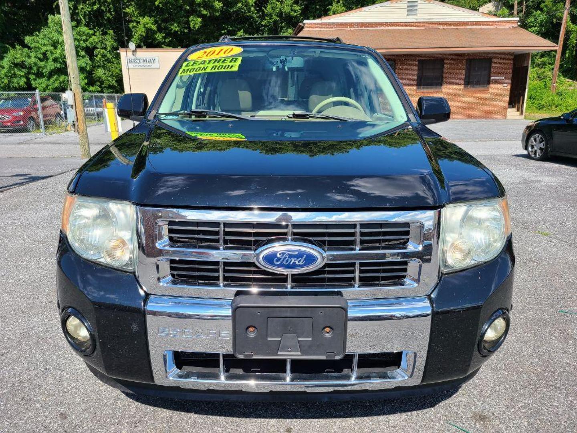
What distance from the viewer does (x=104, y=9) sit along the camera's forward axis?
3588 centimetres

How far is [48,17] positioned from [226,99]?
36.5m

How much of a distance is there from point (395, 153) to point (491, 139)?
1524cm

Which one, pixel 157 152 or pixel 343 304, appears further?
pixel 157 152

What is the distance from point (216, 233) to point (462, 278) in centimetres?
99

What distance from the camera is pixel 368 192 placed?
179 cm

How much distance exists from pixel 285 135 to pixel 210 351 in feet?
3.69

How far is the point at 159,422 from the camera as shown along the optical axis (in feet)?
7.21

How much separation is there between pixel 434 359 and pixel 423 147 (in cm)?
100

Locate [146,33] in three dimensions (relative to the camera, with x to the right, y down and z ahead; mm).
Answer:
(-9820, -12618, 32906)

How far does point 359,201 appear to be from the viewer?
1765mm

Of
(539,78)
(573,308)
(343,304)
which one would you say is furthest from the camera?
(539,78)

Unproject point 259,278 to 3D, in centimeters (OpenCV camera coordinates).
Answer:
(-11, 24, 183)

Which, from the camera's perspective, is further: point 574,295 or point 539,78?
point 539,78

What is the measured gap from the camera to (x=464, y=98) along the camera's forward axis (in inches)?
1031

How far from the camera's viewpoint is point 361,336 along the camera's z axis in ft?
5.87

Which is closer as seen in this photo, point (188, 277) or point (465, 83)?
point (188, 277)

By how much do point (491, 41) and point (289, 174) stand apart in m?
27.4

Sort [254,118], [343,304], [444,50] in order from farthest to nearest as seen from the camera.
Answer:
[444,50]
[254,118]
[343,304]

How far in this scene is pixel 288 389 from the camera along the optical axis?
1.83 m

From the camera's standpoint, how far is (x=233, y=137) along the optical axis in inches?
92.8

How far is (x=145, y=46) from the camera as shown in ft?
111

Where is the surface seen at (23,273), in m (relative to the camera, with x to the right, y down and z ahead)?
(-2.25, 0.48, 4.04)
